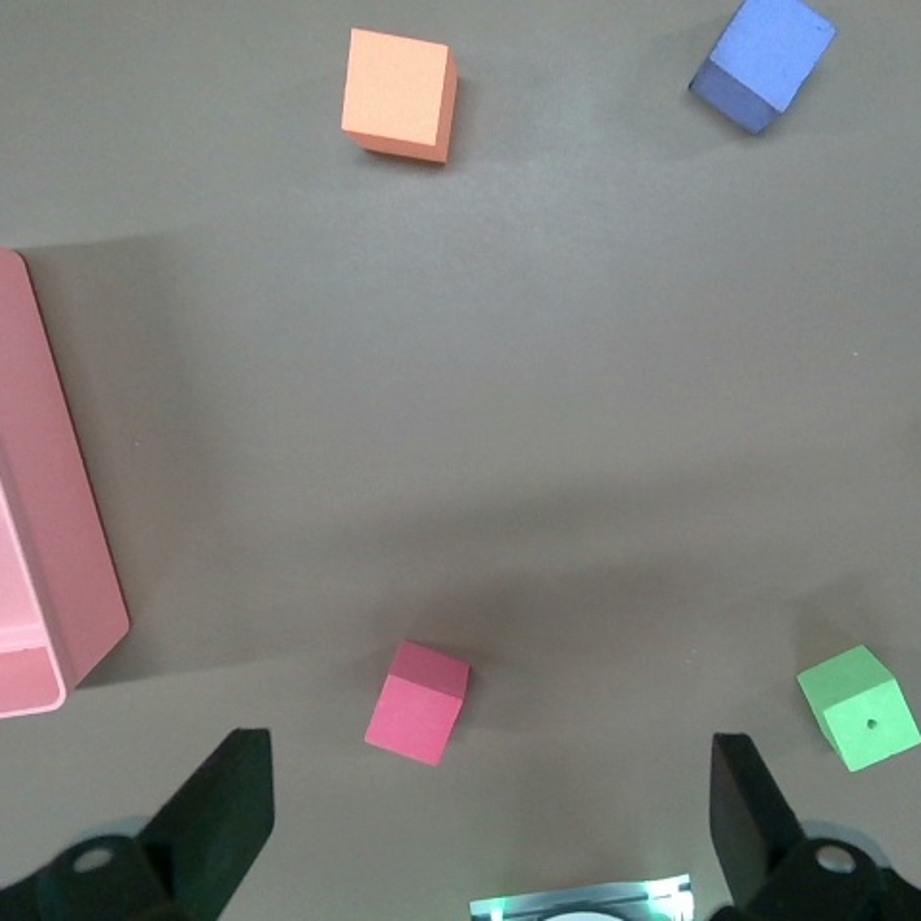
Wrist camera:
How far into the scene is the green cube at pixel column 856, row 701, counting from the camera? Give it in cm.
Estimated at 56 cm.

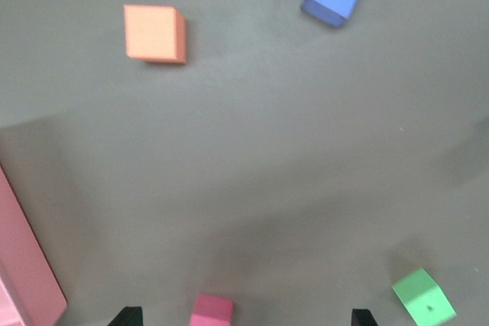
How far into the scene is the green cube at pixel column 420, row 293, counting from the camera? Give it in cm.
Estimated at 54 cm.

